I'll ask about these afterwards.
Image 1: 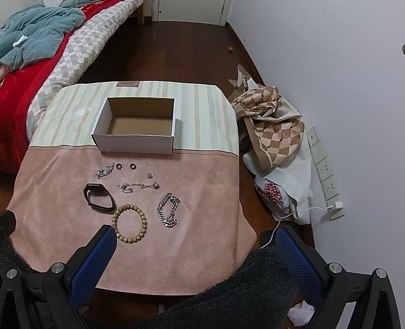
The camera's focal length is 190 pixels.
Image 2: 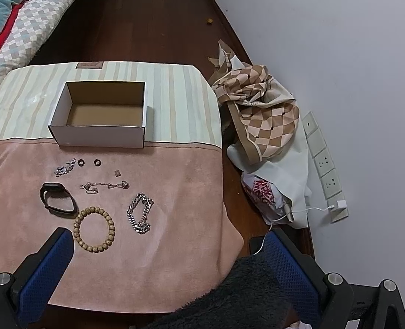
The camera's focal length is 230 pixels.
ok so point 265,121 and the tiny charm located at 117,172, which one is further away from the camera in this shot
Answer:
Looks like point 265,121.
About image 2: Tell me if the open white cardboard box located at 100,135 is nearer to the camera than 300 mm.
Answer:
No
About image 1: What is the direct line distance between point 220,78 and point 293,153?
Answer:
roughly 843 mm
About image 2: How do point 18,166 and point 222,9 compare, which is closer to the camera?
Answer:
Point 18,166 sits closer.
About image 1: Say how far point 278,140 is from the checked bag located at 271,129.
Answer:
Close to 69 mm.
